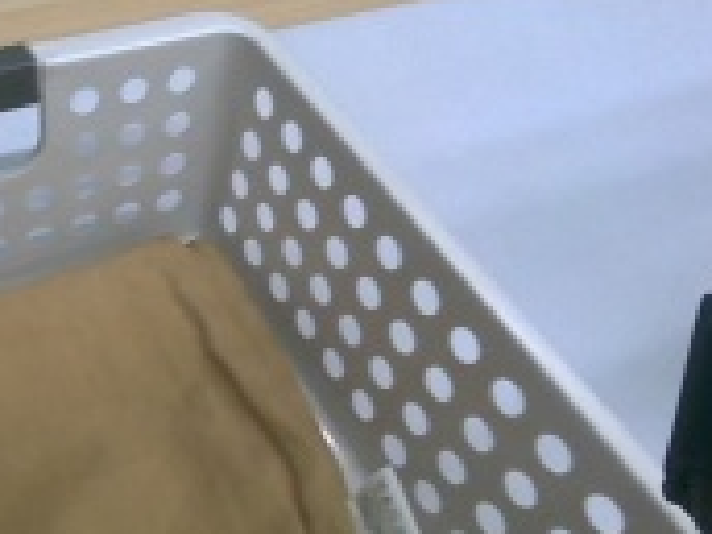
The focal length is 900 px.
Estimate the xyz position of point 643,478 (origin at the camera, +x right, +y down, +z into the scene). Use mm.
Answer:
(53, 40, 188)

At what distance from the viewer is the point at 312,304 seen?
262mm

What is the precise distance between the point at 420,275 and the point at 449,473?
0.166 ft

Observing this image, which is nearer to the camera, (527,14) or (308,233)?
(308,233)

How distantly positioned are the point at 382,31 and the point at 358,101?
0.175 ft

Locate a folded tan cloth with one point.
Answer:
[64,531]

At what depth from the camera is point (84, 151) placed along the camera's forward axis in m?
0.250

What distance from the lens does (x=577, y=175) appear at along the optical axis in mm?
384

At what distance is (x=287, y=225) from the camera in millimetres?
262

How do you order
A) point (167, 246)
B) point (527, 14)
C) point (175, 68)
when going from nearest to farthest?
point (175, 68), point (167, 246), point (527, 14)

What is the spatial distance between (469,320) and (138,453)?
0.091 m

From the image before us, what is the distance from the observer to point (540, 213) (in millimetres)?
364

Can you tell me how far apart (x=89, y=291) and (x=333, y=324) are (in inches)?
2.79

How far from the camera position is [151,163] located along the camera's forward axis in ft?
0.882

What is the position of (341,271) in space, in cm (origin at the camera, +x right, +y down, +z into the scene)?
(-0.5, 0.1, 24.7)

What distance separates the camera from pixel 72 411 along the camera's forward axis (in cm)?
23.4

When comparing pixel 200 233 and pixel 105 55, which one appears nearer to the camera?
pixel 105 55

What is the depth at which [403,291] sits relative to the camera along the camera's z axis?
22.8 centimetres

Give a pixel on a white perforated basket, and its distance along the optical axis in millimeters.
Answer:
(490, 391), 213 millimeters
